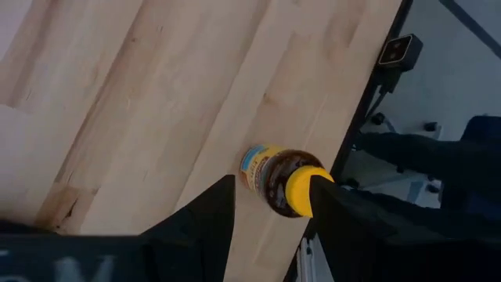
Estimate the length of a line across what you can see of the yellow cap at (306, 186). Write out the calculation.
Physical size ≈ 4.5 cm
Edge pixels: (293, 209), (318, 167)
Size in the image = √((318 - 293)² + (209 - 167)²) = 49 px
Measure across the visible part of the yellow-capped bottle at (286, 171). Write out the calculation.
Physical size ≈ 6.4 cm
Edge pixels: (268, 203), (299, 150)
Size in the image = √((299 - 268)² + (203 - 150)²) = 61 px
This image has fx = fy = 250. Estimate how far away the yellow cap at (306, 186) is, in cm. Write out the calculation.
Distance = focal length · physical size / size in the image = 250 · 4.5 / 49 = 23.0 cm
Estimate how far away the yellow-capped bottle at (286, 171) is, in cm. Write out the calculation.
Distance = focal length · physical size / size in the image = 250 · 6.4 / 61 = 26.2 cm
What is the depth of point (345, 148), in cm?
40.7
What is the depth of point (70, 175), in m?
0.292
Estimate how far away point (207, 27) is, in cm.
32.7
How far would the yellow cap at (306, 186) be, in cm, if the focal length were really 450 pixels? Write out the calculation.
Distance = focal length · physical size / size in the image = 450 · 4.5 / 49 = 41.3 cm
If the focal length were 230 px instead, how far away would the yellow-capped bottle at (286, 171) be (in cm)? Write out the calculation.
Distance = focal length · physical size / size in the image = 230 · 6.4 / 61 = 24.1 cm
